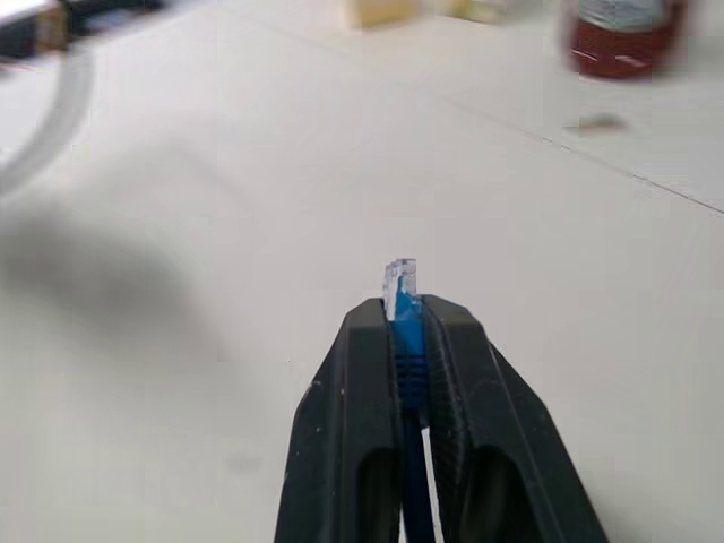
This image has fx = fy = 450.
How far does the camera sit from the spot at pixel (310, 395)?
7.1cm.
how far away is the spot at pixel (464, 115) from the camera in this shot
28.9cm.
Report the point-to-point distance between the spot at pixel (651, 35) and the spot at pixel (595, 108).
5.2cm.
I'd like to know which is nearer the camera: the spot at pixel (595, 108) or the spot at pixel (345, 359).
The spot at pixel (345, 359).
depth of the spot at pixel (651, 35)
26.5cm.
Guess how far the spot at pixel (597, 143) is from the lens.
24.8cm.
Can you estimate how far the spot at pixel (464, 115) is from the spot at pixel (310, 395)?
26.1cm.
